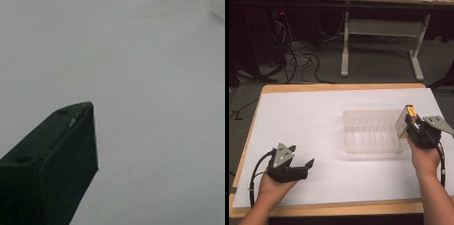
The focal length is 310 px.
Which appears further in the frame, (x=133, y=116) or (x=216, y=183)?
(x=133, y=116)

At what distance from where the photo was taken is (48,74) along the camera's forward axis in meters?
0.274

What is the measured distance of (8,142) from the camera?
0.232 metres

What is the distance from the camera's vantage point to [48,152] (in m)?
0.075

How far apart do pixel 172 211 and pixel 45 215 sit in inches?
4.61

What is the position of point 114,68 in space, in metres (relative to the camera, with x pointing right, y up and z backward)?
(0.003, 0.036, -0.264)

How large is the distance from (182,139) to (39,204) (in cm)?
14.6

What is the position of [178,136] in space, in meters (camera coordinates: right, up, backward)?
(0.044, -0.016, -0.206)

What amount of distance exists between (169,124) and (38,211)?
15.3 cm

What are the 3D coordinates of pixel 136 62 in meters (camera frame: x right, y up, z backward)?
(0.020, 0.042, -0.264)

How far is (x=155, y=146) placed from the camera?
0.672ft

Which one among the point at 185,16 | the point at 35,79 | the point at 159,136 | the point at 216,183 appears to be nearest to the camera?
the point at 216,183

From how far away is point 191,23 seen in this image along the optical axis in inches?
11.37

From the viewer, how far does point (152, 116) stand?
0.223 meters

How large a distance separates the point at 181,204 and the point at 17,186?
124 mm

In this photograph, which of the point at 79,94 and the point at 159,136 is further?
the point at 79,94

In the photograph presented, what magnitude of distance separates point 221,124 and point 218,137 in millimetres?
11

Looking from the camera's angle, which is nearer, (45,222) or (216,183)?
(45,222)

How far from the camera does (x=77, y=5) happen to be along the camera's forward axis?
34.2 centimetres

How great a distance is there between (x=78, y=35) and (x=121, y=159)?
14.7cm

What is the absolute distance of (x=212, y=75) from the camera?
0.237 m

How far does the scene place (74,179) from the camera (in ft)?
0.279

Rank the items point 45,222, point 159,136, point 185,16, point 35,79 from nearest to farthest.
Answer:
point 45,222
point 159,136
point 35,79
point 185,16
